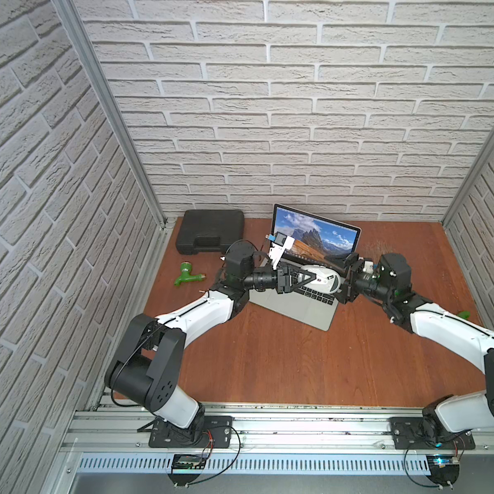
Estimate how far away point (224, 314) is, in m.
0.630
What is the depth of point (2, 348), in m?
0.572
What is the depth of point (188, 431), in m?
0.641
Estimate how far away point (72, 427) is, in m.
0.771
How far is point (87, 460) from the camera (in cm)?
72.0
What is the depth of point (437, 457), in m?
0.739
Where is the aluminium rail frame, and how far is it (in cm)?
(303, 440), 75.2 cm
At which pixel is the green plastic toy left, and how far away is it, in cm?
(186, 275), 104.3 cm
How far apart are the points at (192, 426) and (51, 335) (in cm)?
38.9
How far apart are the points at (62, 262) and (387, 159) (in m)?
1.017
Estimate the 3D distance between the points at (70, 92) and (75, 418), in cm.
83.7
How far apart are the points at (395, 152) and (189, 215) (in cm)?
79.9
